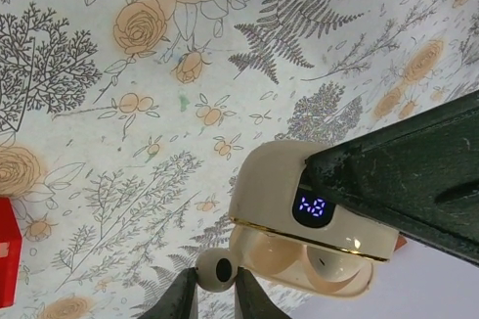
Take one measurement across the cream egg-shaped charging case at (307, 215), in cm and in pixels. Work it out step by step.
True size ≈ 5.2 cm
Edges: (233, 195), (396, 241)
Size in pixels = √((396 - 233)² + (241 - 195)²) = 169 px
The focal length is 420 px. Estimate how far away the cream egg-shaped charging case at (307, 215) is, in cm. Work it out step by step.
Distance = focal length · true size / size in pixels = 420 · 5.2 / 169 = 12.9 cm
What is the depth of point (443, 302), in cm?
64.0
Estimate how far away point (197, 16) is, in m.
0.212
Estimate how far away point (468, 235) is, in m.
0.111
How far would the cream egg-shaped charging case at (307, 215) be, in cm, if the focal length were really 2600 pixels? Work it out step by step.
Distance = focal length · true size / size in pixels = 2600 · 5.2 / 169 = 80.0 cm
